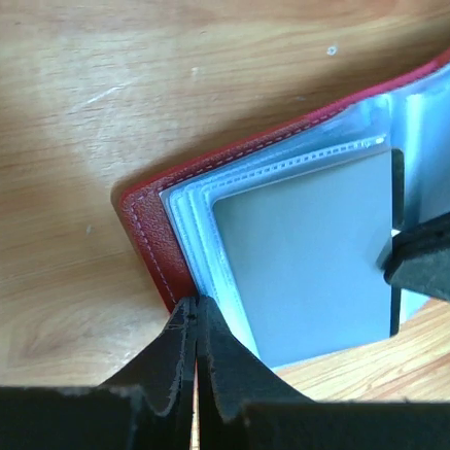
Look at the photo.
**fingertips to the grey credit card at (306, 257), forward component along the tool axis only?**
0.7 centimeters

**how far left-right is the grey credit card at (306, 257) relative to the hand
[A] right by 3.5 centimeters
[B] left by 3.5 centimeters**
[A] right by 3.5 centimeters

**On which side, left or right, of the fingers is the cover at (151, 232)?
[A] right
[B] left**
[B] left

